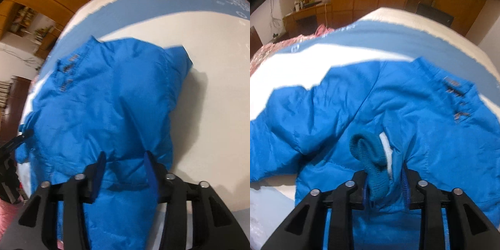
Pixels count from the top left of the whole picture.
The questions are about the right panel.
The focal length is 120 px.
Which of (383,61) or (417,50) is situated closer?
(383,61)

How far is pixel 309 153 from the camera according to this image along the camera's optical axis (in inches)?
4.74

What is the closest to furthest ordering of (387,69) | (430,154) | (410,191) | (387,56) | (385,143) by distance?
(410,191), (385,143), (430,154), (387,69), (387,56)

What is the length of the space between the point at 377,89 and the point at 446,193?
0.519 feet

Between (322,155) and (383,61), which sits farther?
(383,61)

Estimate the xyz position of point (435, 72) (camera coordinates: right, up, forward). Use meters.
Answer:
(0.124, 0.113, 0.209)

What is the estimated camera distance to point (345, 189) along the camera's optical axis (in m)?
0.068

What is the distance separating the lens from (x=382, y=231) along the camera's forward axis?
0.313ft

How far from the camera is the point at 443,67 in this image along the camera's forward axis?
0.248 m

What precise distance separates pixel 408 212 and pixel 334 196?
0.330ft

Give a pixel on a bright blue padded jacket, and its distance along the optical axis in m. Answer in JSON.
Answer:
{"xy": [405, 115], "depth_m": 0.167}

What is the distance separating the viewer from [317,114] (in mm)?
138

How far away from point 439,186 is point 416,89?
0.509ft

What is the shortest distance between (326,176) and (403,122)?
12.3 centimetres

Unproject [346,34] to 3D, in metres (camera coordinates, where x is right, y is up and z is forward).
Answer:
(-0.091, 0.271, 0.271)

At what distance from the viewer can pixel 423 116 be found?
17.0 cm

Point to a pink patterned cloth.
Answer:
(260, 57)

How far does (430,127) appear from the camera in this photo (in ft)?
0.540

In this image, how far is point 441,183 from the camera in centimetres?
13.1
